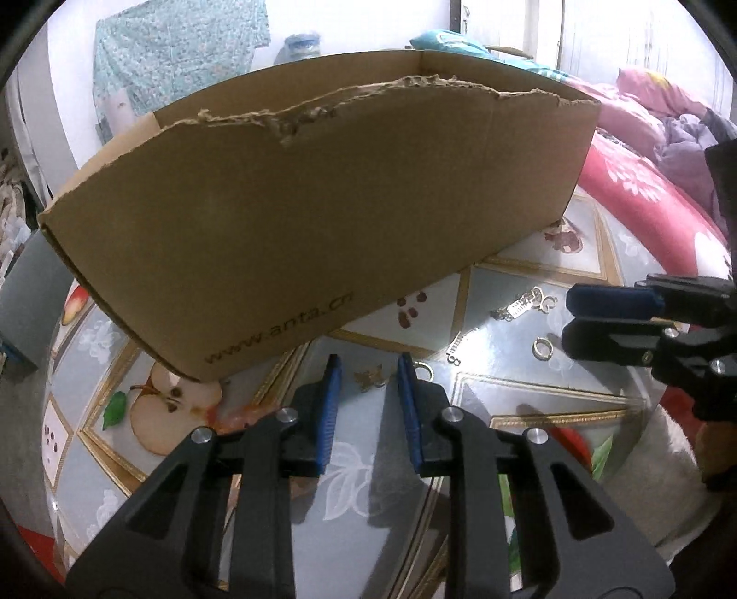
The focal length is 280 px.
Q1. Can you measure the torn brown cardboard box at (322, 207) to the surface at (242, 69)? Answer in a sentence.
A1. A straight line from the torn brown cardboard box at (322, 207) to the surface at (242, 69) would be 219.8 centimetres long.

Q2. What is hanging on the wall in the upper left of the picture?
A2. A light blue patterned cloth

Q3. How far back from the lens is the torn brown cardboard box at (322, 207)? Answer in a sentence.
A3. Seen from the camera, the torn brown cardboard box at (322, 207) lies at a depth of 8.7 centimetres.

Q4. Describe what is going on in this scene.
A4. A black gripper with blue-lined fingertips reaches over a table covered with a fruit-patterned cloth, where small metal pieces such as rings are scattered. A large object with a ragged top edge stands behind them, and another gripper comes in from the right. Colourful bedding and a pale wall can be seen in the background.

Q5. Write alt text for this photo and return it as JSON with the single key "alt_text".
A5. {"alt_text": "Two black grippers over a patterned tabletop with small metal rings and trinkets, in front of an open cardboard box."}

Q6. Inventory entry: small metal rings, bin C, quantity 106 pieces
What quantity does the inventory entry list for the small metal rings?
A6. 106 pieces

